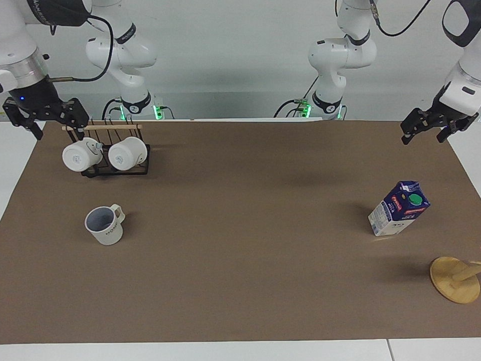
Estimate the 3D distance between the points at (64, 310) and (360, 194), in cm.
95.6
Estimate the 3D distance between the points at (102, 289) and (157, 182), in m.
0.376
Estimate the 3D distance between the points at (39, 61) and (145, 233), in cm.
56.1
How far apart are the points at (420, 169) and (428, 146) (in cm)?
13.3
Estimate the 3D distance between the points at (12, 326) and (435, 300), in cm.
113.0
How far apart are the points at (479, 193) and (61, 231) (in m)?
1.394
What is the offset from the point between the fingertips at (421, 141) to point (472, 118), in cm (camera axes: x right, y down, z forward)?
6.3, -4.0, -8.0
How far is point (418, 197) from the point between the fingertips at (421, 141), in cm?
15.5
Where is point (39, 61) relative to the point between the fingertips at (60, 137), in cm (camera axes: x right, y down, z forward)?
5.4, -10.7, -16.2
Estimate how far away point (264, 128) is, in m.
1.230
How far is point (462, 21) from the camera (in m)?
0.549
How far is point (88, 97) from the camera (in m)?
1.871
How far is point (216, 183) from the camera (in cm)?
106.6
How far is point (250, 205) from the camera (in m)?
1.017
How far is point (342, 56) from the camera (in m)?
1.114
